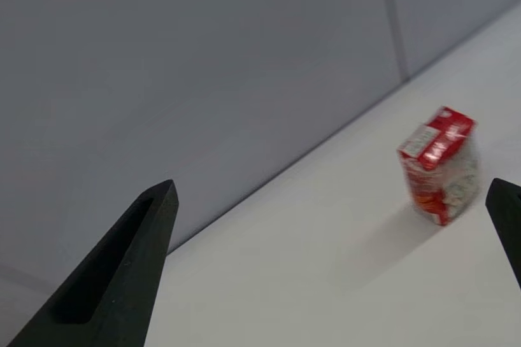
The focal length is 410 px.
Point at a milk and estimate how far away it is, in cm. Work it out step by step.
Location: (441, 165)
Edges: (411, 197), (473, 138)
Span in the image = √((473 - 411)² + (197 - 138)²) = 86 px
True span ≈ 6.4 cm
Depth = focal length · true span / span in the image = 410 · 6.4 / 86 = 30.5 cm
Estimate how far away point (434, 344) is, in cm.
30.4
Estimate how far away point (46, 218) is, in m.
0.33
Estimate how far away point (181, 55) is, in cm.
29.5
